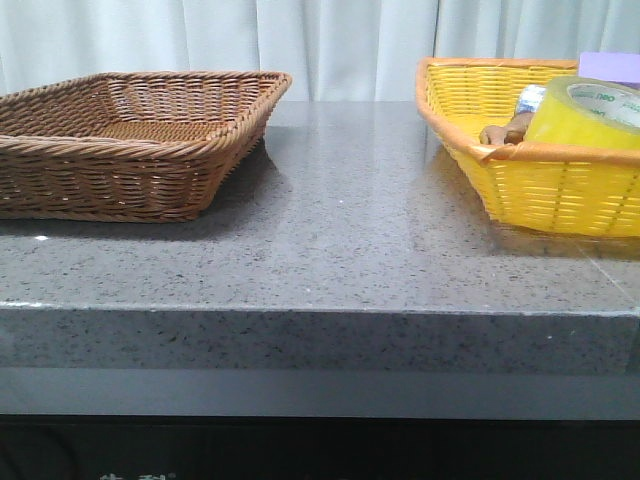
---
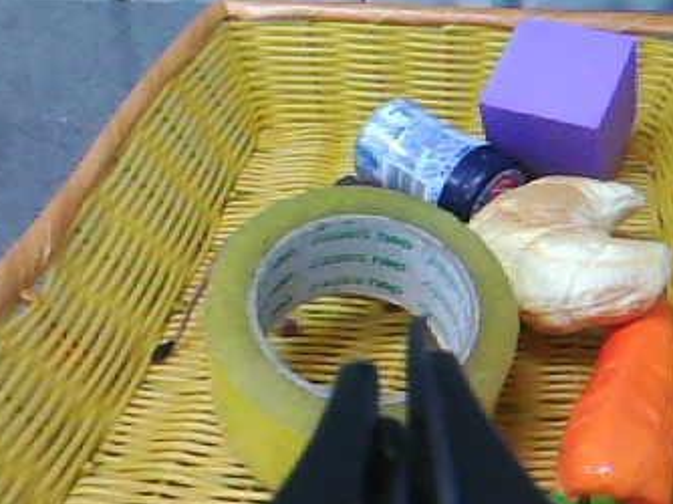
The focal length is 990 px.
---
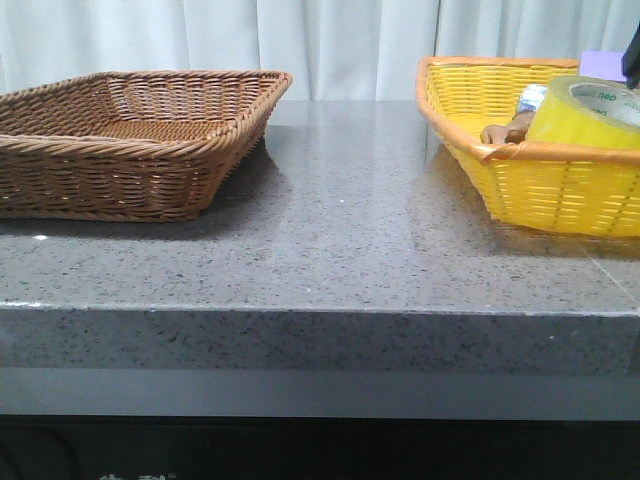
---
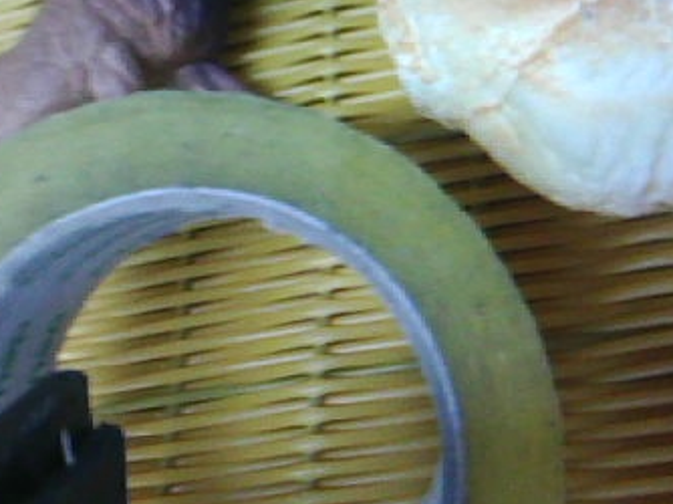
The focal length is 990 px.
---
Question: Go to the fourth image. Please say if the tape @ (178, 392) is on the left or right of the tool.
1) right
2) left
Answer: 2

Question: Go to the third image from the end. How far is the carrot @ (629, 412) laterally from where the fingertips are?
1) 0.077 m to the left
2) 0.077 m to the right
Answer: 2

